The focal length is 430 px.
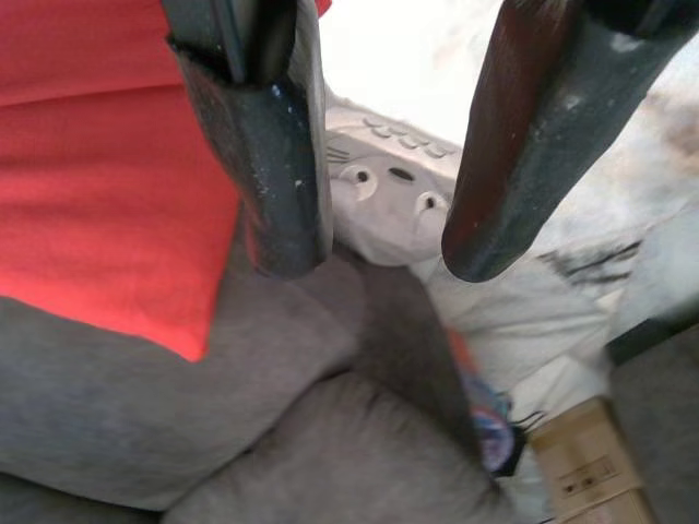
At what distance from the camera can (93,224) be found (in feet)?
1.038

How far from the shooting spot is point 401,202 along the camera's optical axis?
66.6 cm

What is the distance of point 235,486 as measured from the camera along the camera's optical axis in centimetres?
55.2

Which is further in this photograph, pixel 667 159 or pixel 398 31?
pixel 667 159

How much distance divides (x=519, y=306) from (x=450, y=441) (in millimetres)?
580

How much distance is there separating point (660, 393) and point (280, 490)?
2.605 feet

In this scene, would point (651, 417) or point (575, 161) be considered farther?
point (651, 417)

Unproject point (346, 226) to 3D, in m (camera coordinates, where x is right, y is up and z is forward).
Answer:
(-0.009, 0.062, 0.659)

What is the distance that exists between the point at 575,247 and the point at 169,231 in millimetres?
804

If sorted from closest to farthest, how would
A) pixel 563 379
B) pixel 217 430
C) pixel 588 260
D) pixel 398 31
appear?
pixel 217 430 → pixel 398 31 → pixel 588 260 → pixel 563 379

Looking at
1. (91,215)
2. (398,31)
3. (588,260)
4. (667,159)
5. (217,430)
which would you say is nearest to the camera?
(91,215)

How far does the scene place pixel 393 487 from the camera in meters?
0.425

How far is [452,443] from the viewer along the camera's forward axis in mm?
467

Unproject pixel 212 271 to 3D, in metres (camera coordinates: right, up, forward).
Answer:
(-0.127, -0.004, 0.391)

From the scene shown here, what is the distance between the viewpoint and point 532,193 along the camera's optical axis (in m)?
0.066

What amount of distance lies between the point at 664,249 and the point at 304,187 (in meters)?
1.039

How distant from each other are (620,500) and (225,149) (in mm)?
1223

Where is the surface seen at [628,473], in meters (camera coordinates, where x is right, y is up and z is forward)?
(0.631, -0.472, 0.974)

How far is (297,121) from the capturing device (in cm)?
5.7

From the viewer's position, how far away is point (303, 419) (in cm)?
48.1

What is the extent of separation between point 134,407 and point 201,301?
0.216 meters

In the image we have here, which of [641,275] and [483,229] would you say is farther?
[641,275]

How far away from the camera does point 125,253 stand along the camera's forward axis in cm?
33.1
